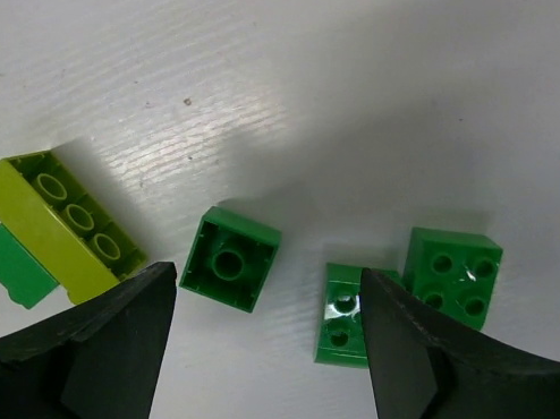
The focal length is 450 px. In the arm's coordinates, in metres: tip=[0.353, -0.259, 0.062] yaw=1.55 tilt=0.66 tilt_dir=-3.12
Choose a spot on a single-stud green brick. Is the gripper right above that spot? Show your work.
Single-stud green brick: at (235, 248)
Going straight down, the gripper lands at: (269, 255)
Gap right in the picture ≈ -0.013 m
Gap up in the picture ≈ 0.004 m
Picture right, in the arm's axes = (cos(yaw), sin(yaw)) = (cos(1.55), sin(1.55)) = (0.021, 1.000)
Picture up, in the arm's axes = (-sin(yaw), cos(yaw)) = (-1.000, 0.021)
Move = gap right × picture right + gap up × picture up = -0.013 × (0.021, 1.000) + 0.004 × (-1.000, 0.021) = (-0.004, -0.013) m
Target = tip + move = (0.353, -0.259) + (-0.004, -0.013) = (0.349, -0.272) m
Distance to move = √((-0.004)² + (-0.013)²) = 0.014 m
Lined up (within 0.02 m)? 0.014 < 0.02, so yes
